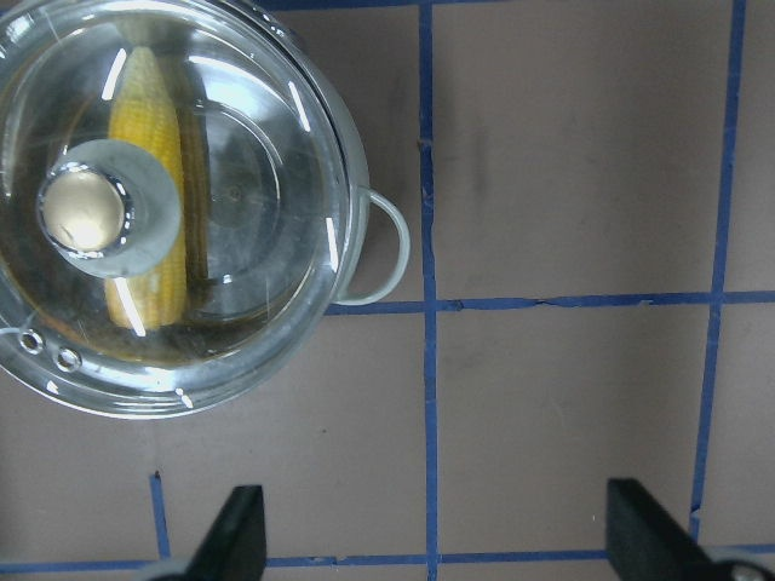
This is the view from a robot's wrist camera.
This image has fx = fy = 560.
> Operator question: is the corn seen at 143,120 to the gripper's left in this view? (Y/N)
Y.
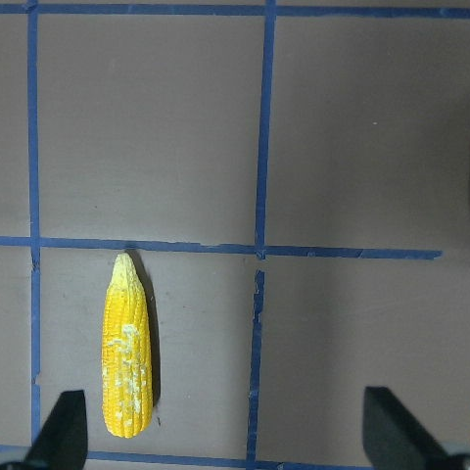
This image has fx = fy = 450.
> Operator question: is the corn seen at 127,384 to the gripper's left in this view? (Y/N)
Y.
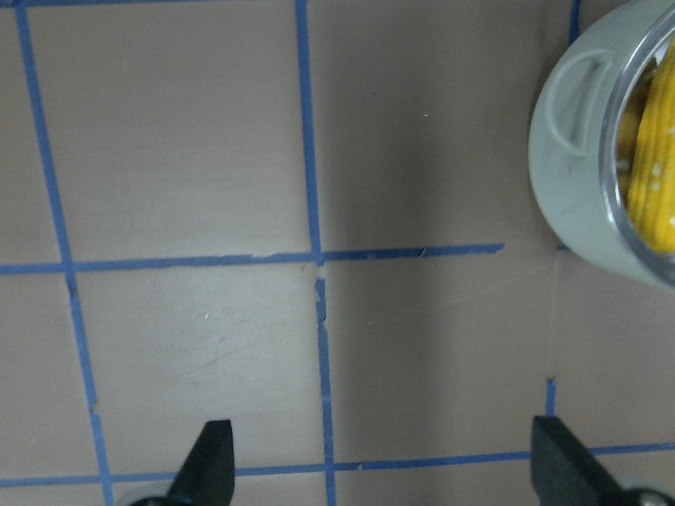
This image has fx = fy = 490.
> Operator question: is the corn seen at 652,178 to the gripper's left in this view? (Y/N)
N.
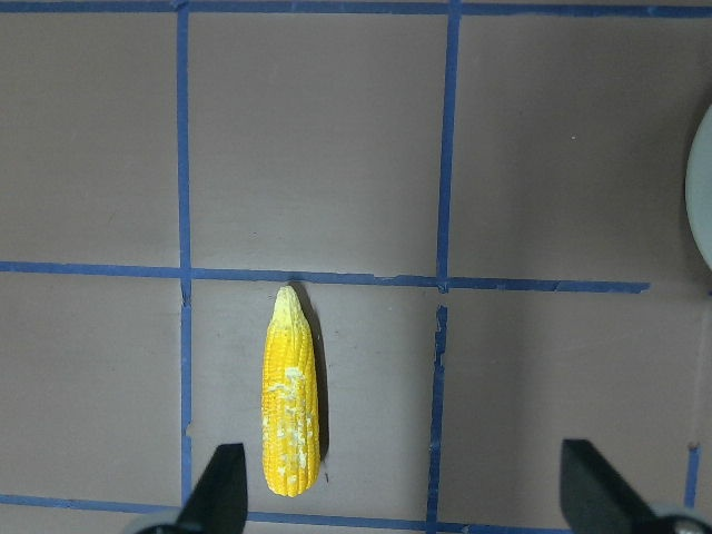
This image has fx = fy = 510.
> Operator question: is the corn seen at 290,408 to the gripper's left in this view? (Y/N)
Y.
